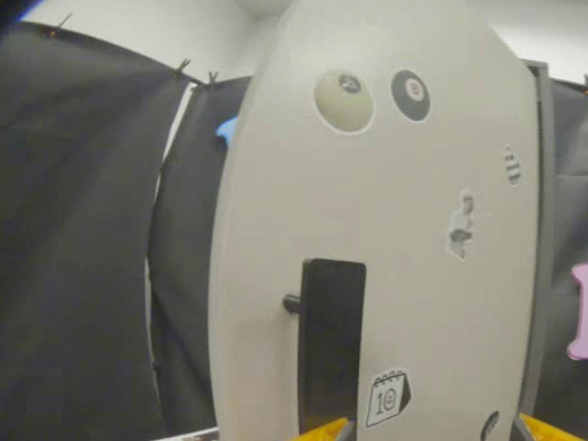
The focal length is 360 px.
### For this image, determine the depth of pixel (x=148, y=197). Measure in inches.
Around 46.8 inches

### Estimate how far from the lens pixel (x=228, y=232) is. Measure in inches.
Around 6.8 inches

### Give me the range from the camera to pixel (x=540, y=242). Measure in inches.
Around 13.9 inches

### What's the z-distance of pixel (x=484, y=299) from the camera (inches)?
Around 11.2 inches

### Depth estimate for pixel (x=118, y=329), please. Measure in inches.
Around 40.3 inches

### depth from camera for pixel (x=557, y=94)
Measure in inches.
Around 35.3 inches

